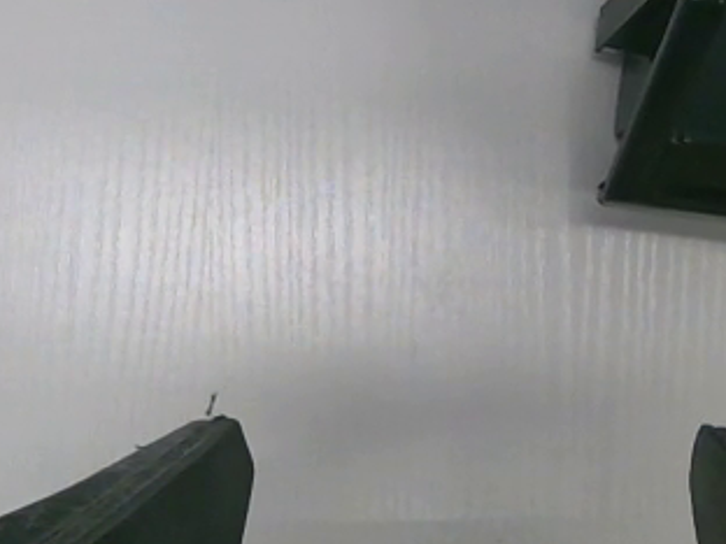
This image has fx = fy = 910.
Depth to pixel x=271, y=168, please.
27.1 cm.

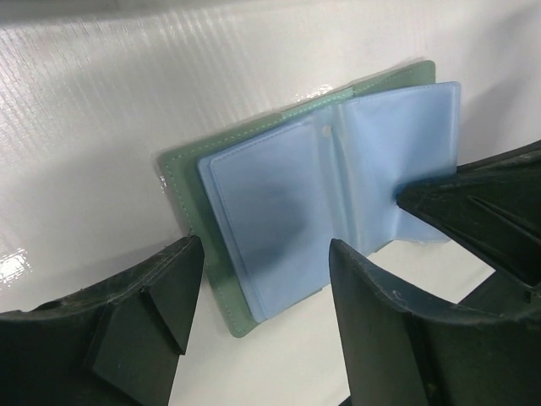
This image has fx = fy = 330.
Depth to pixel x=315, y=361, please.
22.0 cm.

